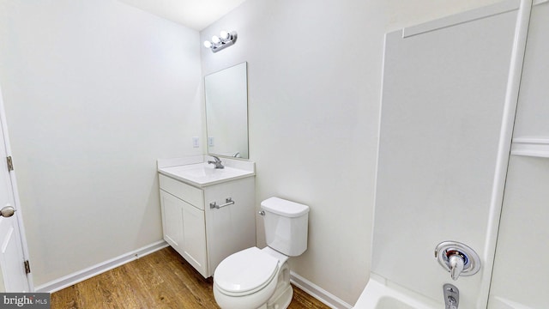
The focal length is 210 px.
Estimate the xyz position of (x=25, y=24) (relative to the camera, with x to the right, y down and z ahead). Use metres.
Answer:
(-1.73, -0.90, 1.43)

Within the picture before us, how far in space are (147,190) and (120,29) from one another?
59.3 inches

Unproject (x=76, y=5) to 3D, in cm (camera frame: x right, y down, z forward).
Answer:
(-155, -116, 161)

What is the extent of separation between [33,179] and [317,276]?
2230mm

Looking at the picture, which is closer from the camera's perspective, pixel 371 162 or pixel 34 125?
pixel 371 162

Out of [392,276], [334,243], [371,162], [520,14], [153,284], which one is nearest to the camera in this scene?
[520,14]

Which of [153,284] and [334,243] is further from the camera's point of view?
[153,284]

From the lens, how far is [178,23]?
216 centimetres

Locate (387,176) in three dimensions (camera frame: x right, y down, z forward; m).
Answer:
(0.52, 0.10, 0.95)

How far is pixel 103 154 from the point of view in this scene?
1811 mm

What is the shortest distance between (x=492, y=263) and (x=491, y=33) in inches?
32.1

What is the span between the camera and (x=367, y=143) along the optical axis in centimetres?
121

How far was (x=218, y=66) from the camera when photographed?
2168 mm

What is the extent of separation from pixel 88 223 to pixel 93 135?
30.2 inches

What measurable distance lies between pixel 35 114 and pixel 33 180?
0.49 m

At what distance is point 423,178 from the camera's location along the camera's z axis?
863mm

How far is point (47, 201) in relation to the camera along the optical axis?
1.58m

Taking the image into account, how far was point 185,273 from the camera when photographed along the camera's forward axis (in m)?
1.83

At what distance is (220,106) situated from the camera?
2.22 meters

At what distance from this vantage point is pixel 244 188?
6.09ft

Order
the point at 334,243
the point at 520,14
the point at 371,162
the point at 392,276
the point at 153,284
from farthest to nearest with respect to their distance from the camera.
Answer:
1. the point at 153,284
2. the point at 334,243
3. the point at 371,162
4. the point at 392,276
5. the point at 520,14

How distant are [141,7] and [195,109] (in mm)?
1012

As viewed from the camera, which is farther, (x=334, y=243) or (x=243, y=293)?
(x=334, y=243)
